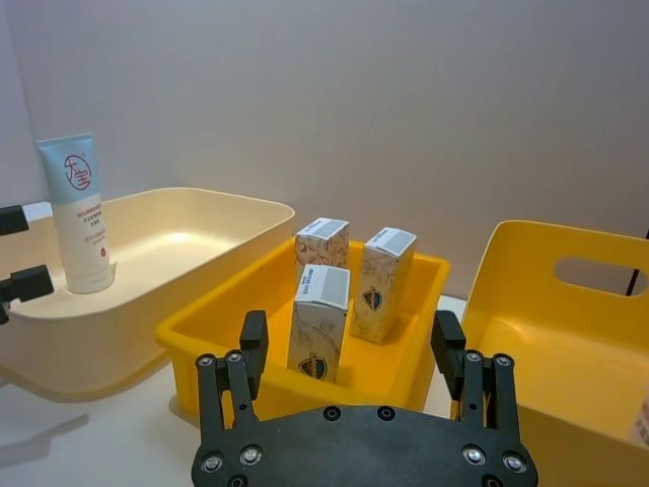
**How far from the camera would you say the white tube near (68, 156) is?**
The camera is 0.416m from the white tube near (68, 156).

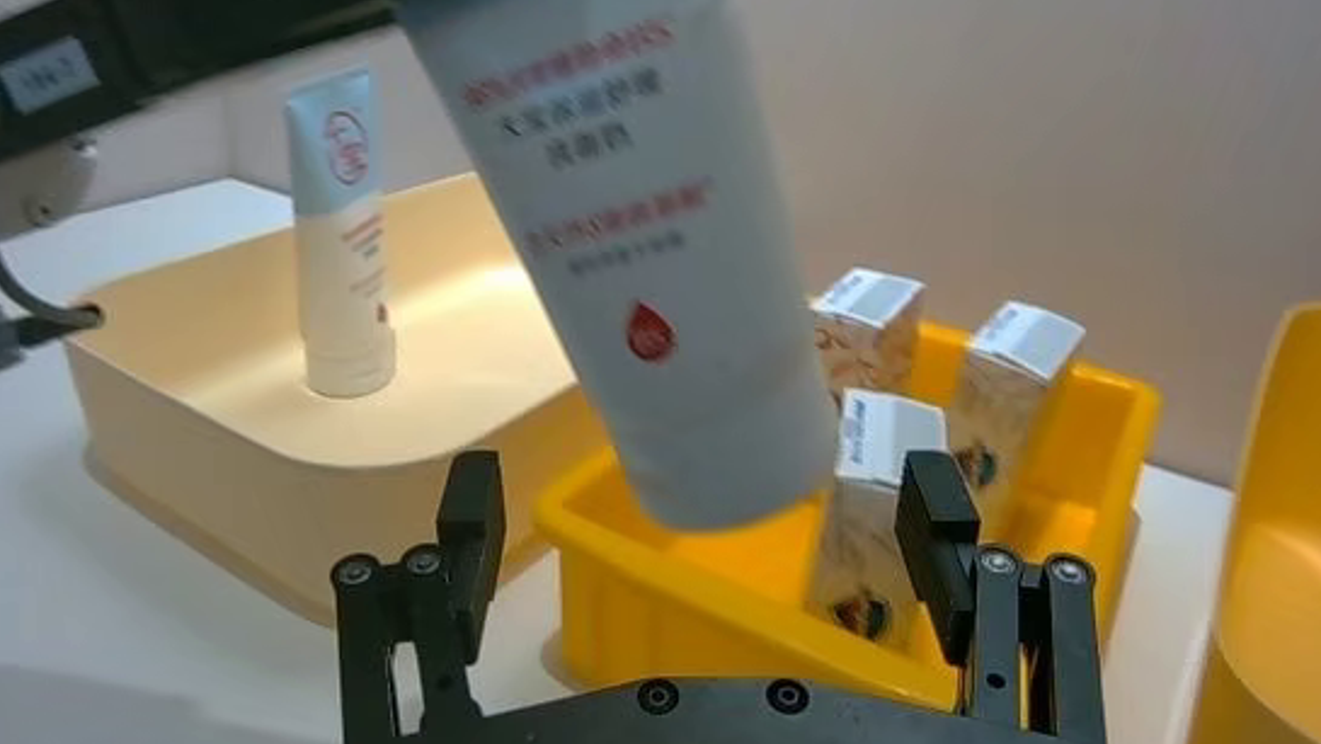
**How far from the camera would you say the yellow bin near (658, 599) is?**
The camera is 0.296m from the yellow bin near (658, 599).

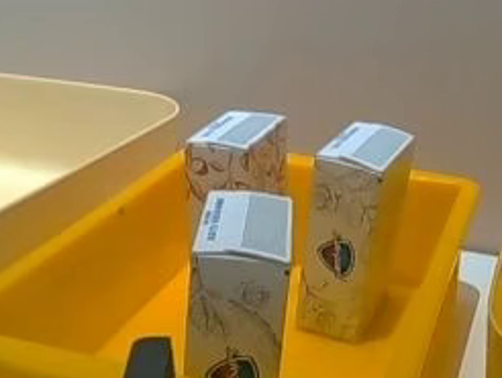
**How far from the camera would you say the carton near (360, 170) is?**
The camera is 0.377m from the carton near (360, 170).

